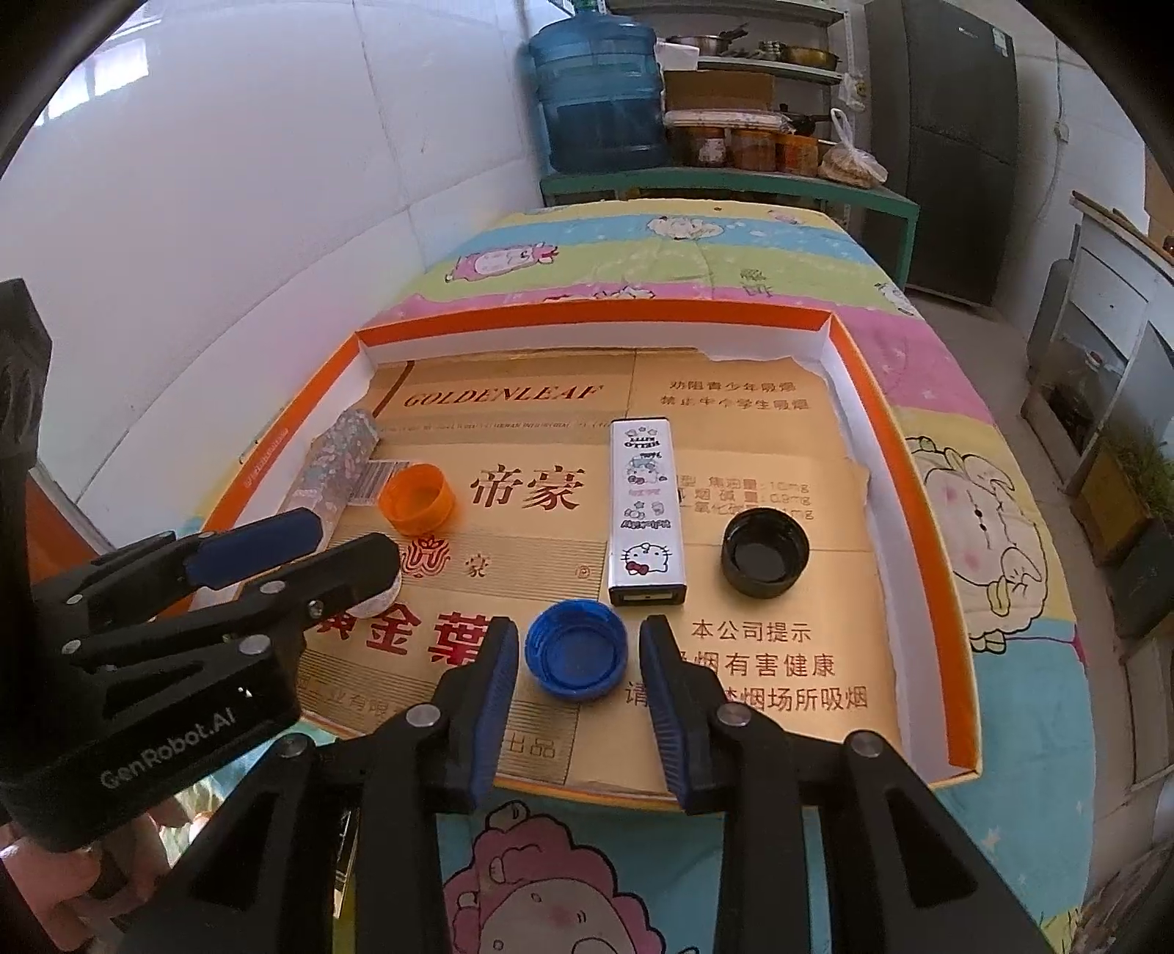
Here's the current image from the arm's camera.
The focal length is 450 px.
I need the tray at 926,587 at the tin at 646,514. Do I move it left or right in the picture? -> left
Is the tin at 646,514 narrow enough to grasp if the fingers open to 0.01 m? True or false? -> False
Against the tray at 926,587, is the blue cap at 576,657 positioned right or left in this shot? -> left
